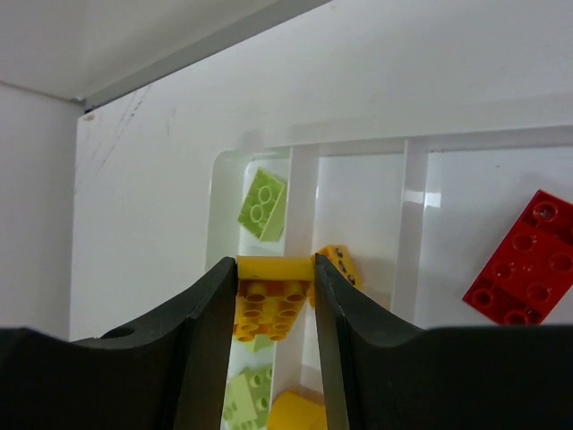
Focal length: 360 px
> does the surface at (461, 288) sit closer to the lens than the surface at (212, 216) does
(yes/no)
yes
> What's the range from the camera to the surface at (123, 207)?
roughly 0.468 metres
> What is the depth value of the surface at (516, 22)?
roughly 0.181 metres
